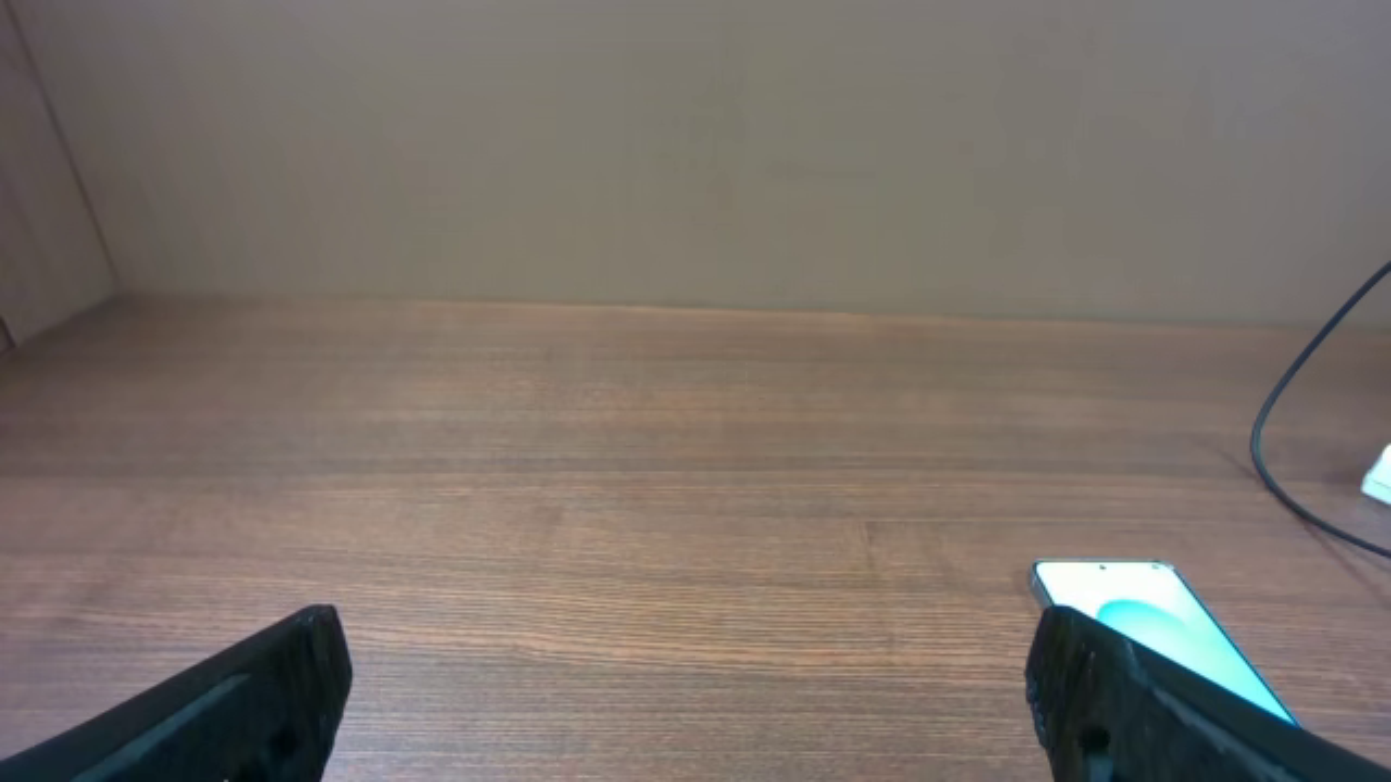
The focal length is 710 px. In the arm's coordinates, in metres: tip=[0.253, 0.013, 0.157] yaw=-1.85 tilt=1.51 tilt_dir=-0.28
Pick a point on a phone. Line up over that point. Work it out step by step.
Phone: at (1133, 596)
Spot straight below the gripper: below the image
Offset right in the image ≈ 0.210 m
Offset up in the image ≈ 0.172 m
Image right, in the arm's axes = (cos(yaw), sin(yaw)) = (cos(-1.85), sin(-1.85)) = (-0.276, -0.961)
Image up, in the arm's axes = (-sin(yaw), cos(yaw)) = (0.961, -0.276)
Move = offset right × image right + offset up × image up = 0.210 × (-0.276, -0.961) + 0.172 × (0.961, -0.276) = (0.107, -0.249) m
Target = tip + move = (0.253, 0.013) + (0.107, -0.249) = (0.360, -0.236) m
Length of the move = √(0.107² + (-0.249)²) = 0.271 m
Lined up to begin with (within 0.02 m)? 0.271 ≥ 0.02, so no
